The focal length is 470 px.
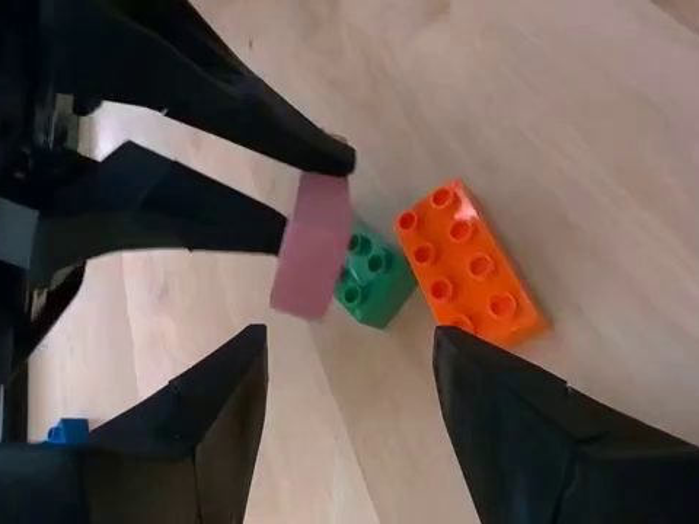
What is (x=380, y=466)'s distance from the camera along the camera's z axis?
190 millimetres

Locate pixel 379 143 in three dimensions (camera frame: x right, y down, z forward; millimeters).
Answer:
(14, -59, 237)

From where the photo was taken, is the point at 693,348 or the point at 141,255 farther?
the point at 141,255

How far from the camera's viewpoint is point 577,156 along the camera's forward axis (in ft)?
0.59

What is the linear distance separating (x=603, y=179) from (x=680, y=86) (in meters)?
0.04

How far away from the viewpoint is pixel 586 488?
0.06 meters

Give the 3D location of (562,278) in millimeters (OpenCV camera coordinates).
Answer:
(74, 6, 171)

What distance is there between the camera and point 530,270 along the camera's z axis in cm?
17.8

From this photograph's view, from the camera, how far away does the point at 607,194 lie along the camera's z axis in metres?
0.17

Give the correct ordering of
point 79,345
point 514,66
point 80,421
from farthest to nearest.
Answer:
point 79,345, point 80,421, point 514,66

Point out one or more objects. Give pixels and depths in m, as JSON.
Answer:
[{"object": "small green block", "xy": [372, 281], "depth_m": 0.194}, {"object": "orange block", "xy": [472, 267], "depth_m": 0.170}]

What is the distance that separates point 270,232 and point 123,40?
0.06 metres

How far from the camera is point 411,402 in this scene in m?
0.19

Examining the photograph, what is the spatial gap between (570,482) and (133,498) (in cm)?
5.3

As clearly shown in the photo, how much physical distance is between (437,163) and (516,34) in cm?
6.4

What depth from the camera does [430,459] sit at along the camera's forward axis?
0.589 feet

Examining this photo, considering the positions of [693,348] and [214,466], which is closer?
[214,466]

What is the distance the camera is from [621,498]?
5.4 cm
